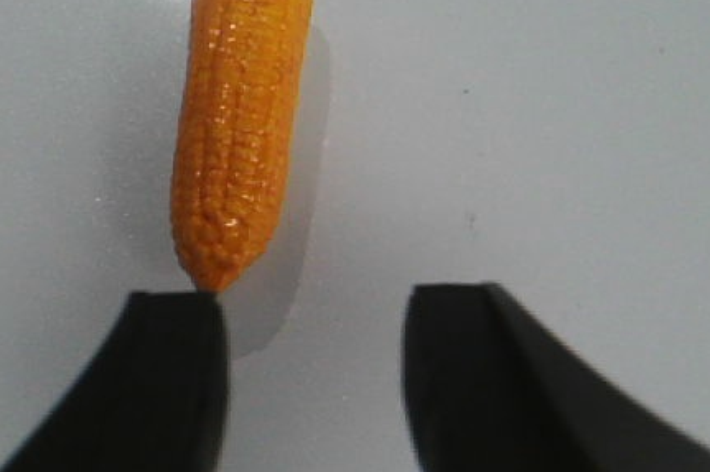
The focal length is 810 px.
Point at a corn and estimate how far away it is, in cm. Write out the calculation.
Pixel: (249, 25)
Edge pixels: (182, 101), (294, 114)
Span in the image = √((294 − 182)² + (114 − 101)²) = 113 px
Physical span ≈ 3.9 cm
Depth = focal length × physical span / span in the image = 810 × 3.9 / 113 = 28.0 cm
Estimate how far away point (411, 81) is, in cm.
32.1
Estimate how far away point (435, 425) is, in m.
0.09
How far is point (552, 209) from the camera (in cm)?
30.0
